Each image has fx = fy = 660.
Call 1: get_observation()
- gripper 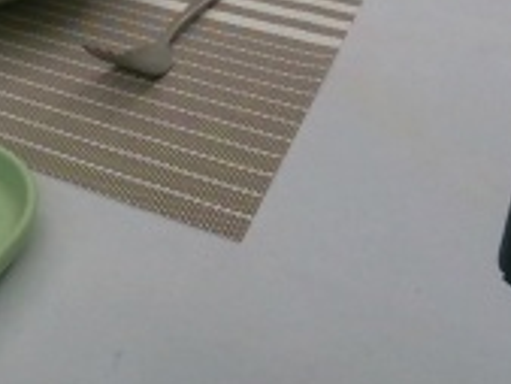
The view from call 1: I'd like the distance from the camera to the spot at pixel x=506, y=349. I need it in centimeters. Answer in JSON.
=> {"result_cm": 20.3}
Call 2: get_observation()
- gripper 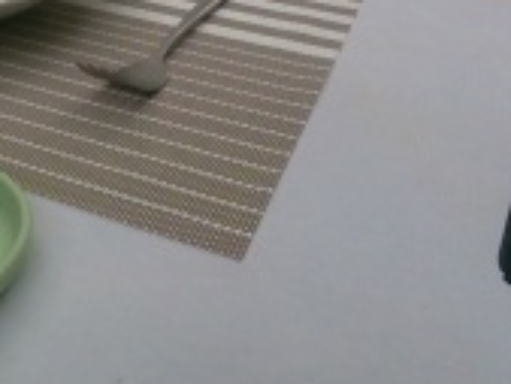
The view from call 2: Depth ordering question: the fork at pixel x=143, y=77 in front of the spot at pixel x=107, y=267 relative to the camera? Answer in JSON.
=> {"result": false}
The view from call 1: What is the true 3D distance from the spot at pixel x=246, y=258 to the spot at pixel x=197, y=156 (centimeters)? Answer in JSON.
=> {"result_cm": 5.4}
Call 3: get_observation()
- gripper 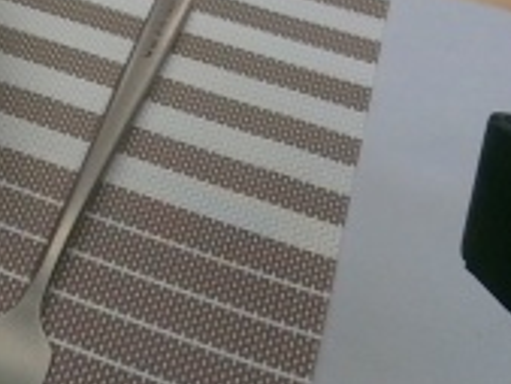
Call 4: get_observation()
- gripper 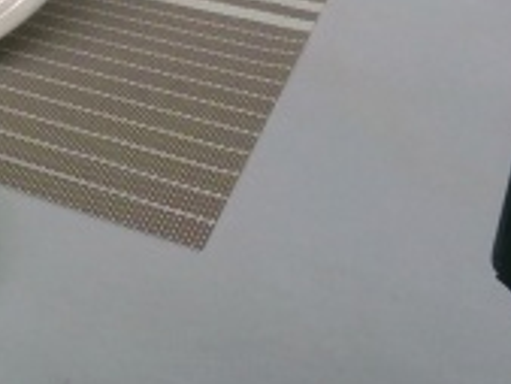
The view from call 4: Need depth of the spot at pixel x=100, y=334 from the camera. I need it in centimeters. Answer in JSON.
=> {"result_cm": 17.3}
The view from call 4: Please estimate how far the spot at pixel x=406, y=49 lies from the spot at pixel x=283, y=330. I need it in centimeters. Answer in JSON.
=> {"result_cm": 17.5}
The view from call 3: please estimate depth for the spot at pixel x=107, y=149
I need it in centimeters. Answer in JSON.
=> {"result_cm": 19.8}
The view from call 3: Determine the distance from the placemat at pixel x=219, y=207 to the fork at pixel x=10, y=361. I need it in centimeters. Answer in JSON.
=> {"result_cm": 7.5}
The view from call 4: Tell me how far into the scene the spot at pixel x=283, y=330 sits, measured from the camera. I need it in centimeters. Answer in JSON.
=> {"result_cm": 18.3}
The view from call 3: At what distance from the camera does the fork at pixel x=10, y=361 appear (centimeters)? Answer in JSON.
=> {"result_cm": 16.4}
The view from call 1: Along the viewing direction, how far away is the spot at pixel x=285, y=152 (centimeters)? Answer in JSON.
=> {"result_cm": 26.3}
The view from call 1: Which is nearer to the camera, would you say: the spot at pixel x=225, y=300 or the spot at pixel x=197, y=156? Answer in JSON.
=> {"result": "spot at pixel x=225, y=300"}
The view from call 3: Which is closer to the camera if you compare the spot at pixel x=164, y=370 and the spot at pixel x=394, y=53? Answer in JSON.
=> {"result": "spot at pixel x=164, y=370"}
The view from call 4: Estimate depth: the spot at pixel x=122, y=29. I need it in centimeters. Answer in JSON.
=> {"result_cm": 29.7}
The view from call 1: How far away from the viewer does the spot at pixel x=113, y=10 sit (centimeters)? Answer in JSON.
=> {"result_cm": 33.8}
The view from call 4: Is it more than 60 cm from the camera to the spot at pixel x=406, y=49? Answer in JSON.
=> {"result": false}
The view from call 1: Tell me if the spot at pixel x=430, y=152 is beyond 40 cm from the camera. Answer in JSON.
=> {"result": false}
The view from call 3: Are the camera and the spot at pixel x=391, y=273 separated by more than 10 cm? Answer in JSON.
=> {"result": true}
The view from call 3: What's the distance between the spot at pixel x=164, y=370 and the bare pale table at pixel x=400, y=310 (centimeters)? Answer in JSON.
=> {"result_cm": 7.0}
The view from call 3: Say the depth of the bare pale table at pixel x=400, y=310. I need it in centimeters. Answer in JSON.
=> {"result_cm": 19.9}
